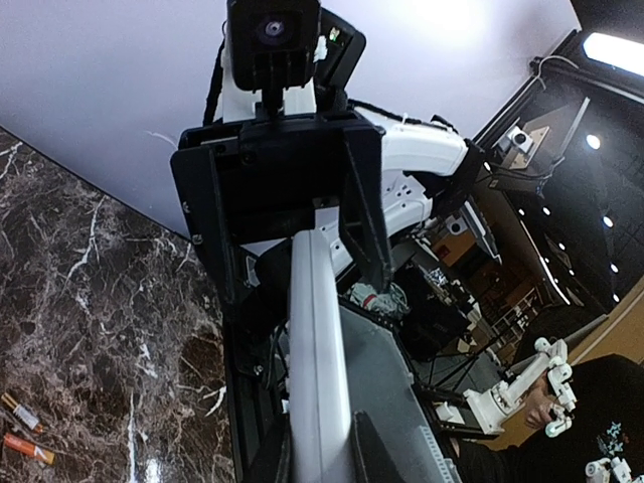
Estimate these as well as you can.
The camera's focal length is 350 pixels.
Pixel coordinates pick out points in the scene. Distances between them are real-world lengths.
Q: Checking: how far is the point at 279,388 from the point at 181,95?
A: Approximately 47.6 centimetres
Q: Under 30 centimetres from the camera, the point at 252,345? Answer yes or no.
A: No
Q: Need depth of the point at 592,320 from the camera.
A: Approximately 179.4 centimetres
Q: From where this photo was taken, how far away is the point at 181,95?
A: Approximately 49.7 centimetres
Q: What depth does the camera see the point at 279,388 at?
A: Approximately 45.7 centimetres
Q: From where the camera is, is the point at 424,95 the more distant one compared to the point at 600,322? Answer yes or no.
A: No
Q: Estimate the distance that separates the point at 592,320 and the point at 585,219.
A: Approximately 291.7 centimetres
Q: Can you estimate how far the point at 424,95 is from the point at 600,322?
A: Approximately 219.8 centimetres
